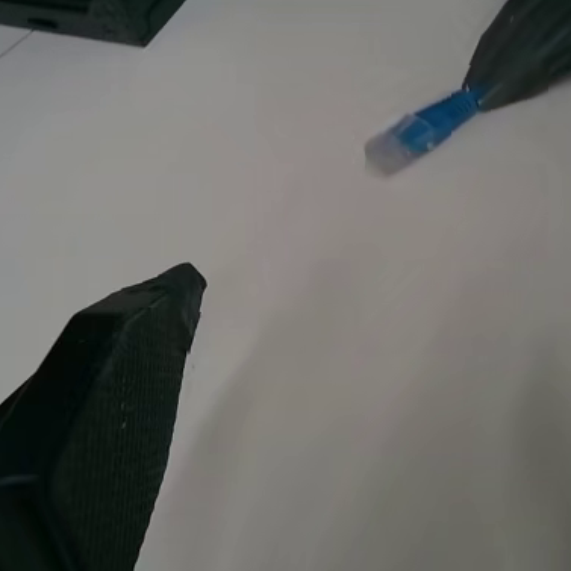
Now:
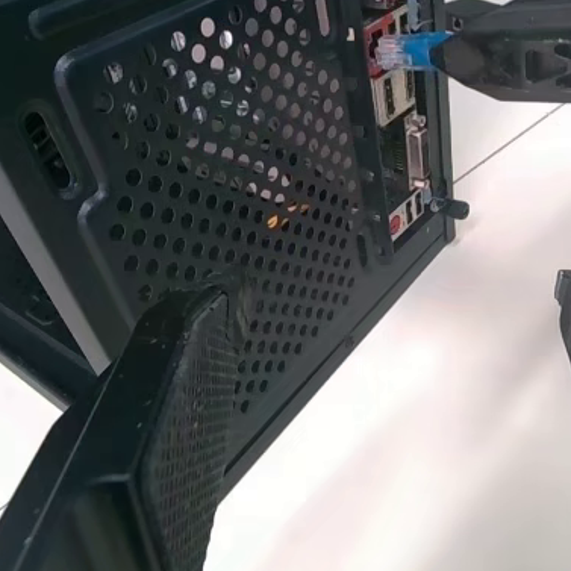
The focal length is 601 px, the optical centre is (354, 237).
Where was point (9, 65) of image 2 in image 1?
out of view
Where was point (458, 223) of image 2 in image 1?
out of view
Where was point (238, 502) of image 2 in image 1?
[172, 39]
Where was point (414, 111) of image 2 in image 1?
out of view
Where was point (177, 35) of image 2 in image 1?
out of view
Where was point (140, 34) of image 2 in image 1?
out of view
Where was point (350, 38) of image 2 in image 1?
out of view
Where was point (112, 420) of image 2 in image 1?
on the gripper
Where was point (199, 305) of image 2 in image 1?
on the gripper
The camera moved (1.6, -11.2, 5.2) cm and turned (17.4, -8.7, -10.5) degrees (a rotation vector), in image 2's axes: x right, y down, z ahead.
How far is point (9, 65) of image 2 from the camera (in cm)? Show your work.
In image 1: out of view, so can't triangulate
Depth ≈ 12.5 cm
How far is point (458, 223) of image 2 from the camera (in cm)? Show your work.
In image 1: out of view, so can't triangulate
Depth ≈ 33.3 cm
